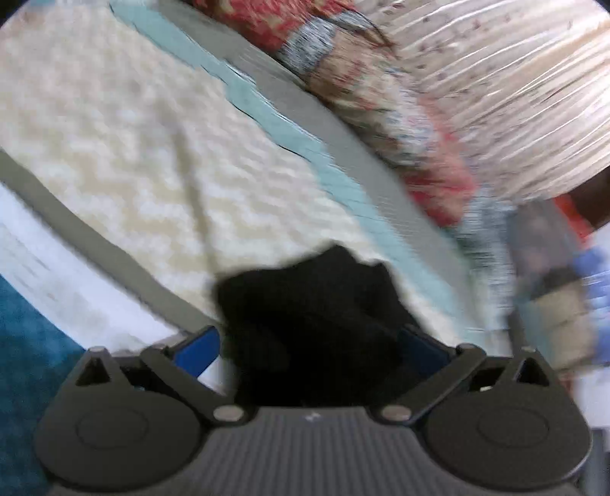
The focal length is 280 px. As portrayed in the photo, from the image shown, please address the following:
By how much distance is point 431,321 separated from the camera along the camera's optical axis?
0.44 metres

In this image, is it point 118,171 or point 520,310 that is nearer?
point 118,171

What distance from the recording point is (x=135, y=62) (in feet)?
0.67

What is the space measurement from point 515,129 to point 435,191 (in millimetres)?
924

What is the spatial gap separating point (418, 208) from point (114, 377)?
0.72 meters

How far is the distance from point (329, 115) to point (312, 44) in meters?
0.15

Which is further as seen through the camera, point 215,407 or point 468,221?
point 468,221

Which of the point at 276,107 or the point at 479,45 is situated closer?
the point at 276,107

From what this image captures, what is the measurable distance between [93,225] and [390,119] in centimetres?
57.8

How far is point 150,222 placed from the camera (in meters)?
0.16

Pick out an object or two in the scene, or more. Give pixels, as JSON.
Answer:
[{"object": "black cloth", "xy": [317, 305]}]

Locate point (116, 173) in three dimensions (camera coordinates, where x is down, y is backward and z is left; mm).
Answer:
(-58, -149, 130)

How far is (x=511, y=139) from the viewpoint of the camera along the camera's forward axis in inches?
42.34

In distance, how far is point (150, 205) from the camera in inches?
6.35

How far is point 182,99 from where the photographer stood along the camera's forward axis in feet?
0.73

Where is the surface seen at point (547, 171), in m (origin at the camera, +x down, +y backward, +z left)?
(-0.497, -1.109, -1.309)

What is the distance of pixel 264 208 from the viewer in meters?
0.25

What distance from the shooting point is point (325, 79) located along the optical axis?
47.5 centimetres
